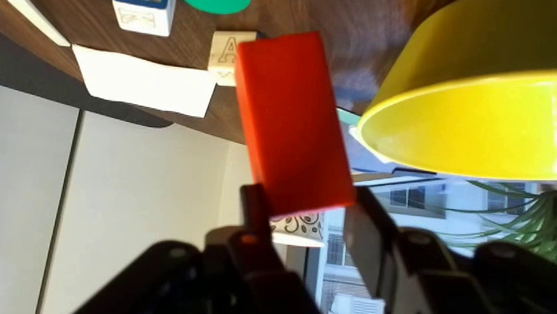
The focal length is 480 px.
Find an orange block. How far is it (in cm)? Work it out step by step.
Position in the image: (284, 91)
Edges: (273, 39), (309, 210)
Size in pixels = sqrt((309 - 273)**2 + (210 - 39)**2) = 175 px
Actual size ~ 5.9 cm
Distance = focal length * actual size / size in pixels = 480 * 5.9 / 175 = 16.2 cm
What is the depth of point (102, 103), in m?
1.550
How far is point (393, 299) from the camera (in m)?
0.127
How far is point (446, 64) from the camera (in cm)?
22.3
